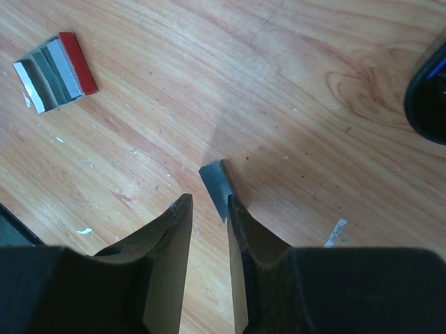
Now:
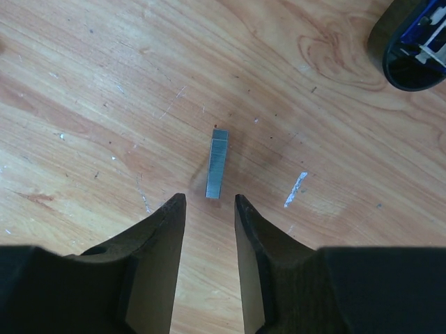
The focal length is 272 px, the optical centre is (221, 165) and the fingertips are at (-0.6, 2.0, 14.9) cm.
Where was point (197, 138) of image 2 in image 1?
[232, 168]
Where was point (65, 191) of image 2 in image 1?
[137, 195]
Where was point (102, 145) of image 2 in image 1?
[160, 164]
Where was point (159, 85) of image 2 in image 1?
[199, 118]
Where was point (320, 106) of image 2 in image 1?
[357, 149]
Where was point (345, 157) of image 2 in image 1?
[395, 211]
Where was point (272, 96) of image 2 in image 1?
[301, 134]
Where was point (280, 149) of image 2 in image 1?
[313, 190]
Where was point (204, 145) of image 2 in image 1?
[238, 175]
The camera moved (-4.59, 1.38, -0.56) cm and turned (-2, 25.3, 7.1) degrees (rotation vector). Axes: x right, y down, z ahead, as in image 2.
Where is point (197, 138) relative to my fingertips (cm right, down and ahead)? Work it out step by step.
In image 1: (232, 168)
Lens distortion: small
With the camera's turn undone = (232, 168) rotated by (2, -25.3, -7.1) degrees = (106, 165)
Disparity in x = 106 − 197 = -91 px
Pixels from centre = 106 − 221 = -115 px
Depth = (focal length × move right − pixels from centre × move ahead) ÷ disparity = (272 × (-4.59) − (-115) × (-0.56)) ÷ (-91) = (-1248.48 − 64.4) ÷ (-91) = -1312.88 ÷ (-91) = 14.4 cm
Right of the camera = (x − centre x) × depth ÷ focal length = (197 − 221) × 14.4 ÷ 272 = -1.3 cm
Down from the camera = (y − centre y) × depth ÷ focal length = (138 − 165) × 14.4 ÷ 272 = -1.4 cm
From the fingertips = (right, down, depth) − fingertips = (-1.3, -1.4, 14.4) − (-0.6, 2.0, 14.9) = (-0.7, -3.4, -0.5) cm
Between the fingers? no
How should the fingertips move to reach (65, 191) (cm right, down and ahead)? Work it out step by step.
In image 1: (137, 195)
Lens distortion: small
With the camera's turn undone = (137, 195) rotated by (2, -25.3, -7.1) degrees = (-21, 215)
Disparity in x = -21 − 65 = -86 px
Pixels from centre = -21 − 221 = -242 px
Depth = (focal length × move right − pixels from centre × move ahead) ÷ disparity = (272 × (-4.59) − (-242) × (-0.56)) ÷ (-86) = (-1248.48 − 135.52) ÷ (-86) = -1384 ÷ (-86) = 16.1 cm
Right of the camera = (x − centre x) × depth ÷ focal length = (65 − 221) × 16.1 ÷ 272 = -9.2 cm
Down from the camera = (y − centre y) × depth ÷ focal length = (191 − 165) × 16.1 ÷ 272 = 1.5 cm
From the fingertips = (right, down, depth) − fingertips = (-9.2, 1.5, 16.1) − (-0.6, 2.0, 14.9) = (-8.6, -0.5, 1.2) cm
Between the fingers? no
